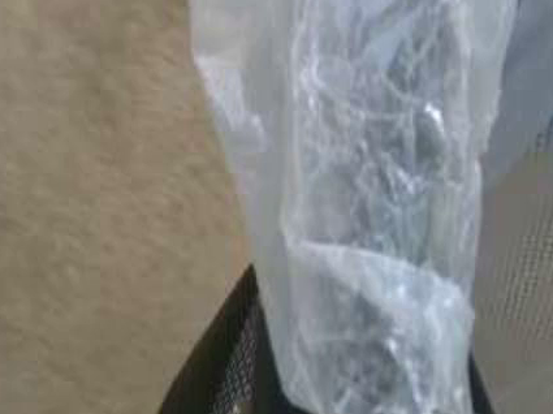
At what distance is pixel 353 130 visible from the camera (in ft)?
0.348

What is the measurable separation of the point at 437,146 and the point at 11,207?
37.0 cm

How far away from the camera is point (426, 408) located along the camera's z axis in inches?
3.76

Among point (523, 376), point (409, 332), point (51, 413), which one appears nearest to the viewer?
point (409, 332)

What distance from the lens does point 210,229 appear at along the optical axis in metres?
0.459

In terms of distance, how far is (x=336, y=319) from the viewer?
0.333 ft

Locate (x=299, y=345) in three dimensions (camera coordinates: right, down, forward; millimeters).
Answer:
(4, 17, 105)

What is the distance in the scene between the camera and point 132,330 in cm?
41.4

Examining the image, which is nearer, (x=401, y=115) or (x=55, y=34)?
(x=401, y=115)

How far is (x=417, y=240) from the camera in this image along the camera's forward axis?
0.103m

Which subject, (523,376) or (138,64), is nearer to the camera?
(523,376)

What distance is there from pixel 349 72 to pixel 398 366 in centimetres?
3.7

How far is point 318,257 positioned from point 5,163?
1.225 feet

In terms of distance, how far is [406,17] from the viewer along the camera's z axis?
0.353 ft

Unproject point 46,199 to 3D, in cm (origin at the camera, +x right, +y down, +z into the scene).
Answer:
(-15.2, -0.3, 42.8)

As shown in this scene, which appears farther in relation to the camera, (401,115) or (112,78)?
(112,78)

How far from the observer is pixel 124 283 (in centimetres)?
42.4

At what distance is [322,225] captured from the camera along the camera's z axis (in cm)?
10.5

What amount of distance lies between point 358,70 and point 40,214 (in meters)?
0.358

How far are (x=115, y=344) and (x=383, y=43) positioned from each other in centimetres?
33.5

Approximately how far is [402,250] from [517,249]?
16.2 cm

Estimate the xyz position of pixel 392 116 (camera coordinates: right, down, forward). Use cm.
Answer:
(1.9, -1.1, 10.5)

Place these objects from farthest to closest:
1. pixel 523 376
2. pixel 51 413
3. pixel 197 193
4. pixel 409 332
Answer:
pixel 197 193
pixel 51 413
pixel 523 376
pixel 409 332
